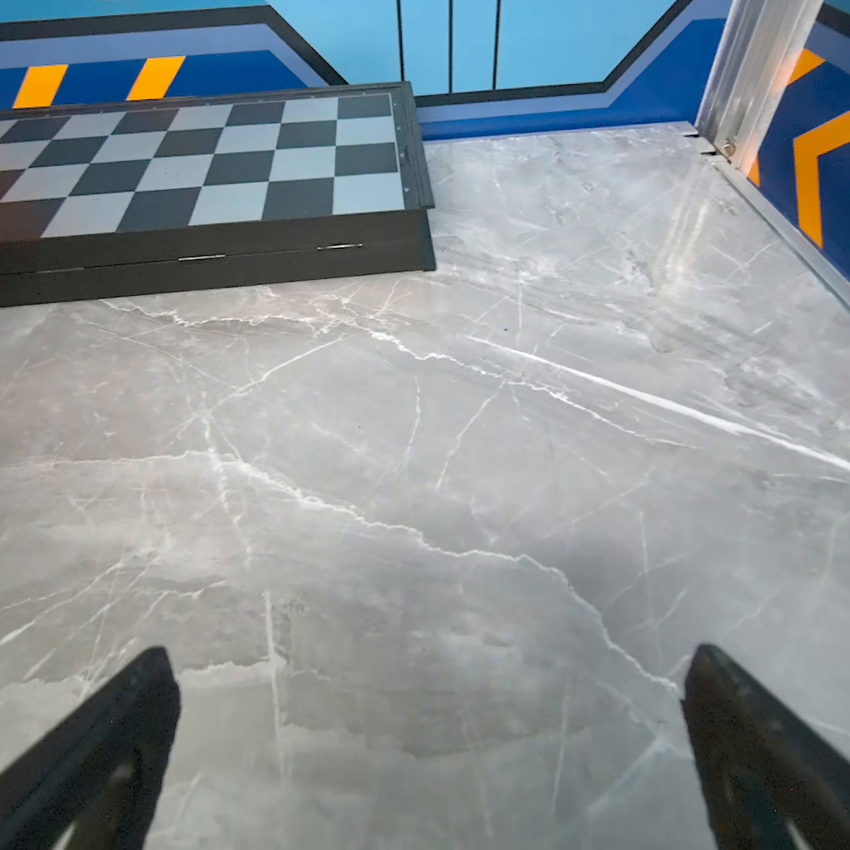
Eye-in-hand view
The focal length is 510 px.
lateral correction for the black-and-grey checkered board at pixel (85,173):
left
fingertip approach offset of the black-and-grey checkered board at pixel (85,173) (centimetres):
25
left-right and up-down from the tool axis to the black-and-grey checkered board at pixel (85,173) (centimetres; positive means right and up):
(-20, 6)
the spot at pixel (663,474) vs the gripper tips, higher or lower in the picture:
higher
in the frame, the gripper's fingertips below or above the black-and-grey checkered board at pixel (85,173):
below
